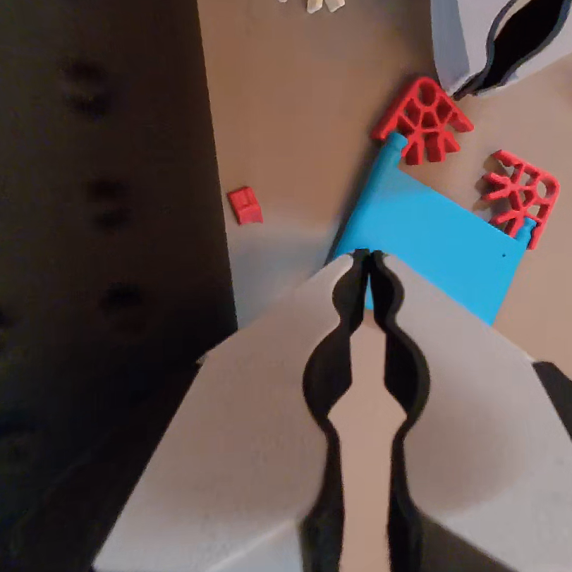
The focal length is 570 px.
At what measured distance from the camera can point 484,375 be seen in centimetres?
8.8

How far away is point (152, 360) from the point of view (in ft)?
0.418

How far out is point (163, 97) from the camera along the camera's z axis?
0.125 m

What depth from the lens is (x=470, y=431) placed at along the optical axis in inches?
3.05

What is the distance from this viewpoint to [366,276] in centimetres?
12.8

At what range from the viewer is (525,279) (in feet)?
0.616

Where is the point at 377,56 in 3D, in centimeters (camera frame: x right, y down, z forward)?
(2.7, -6.3, 15.8)

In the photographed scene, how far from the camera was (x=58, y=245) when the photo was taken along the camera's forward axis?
11.8 cm

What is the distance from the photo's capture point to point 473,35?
13.0 cm

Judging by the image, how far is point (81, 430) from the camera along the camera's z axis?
0.123m

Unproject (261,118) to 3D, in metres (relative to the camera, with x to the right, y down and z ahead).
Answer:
(-0.005, -0.042, 0.149)
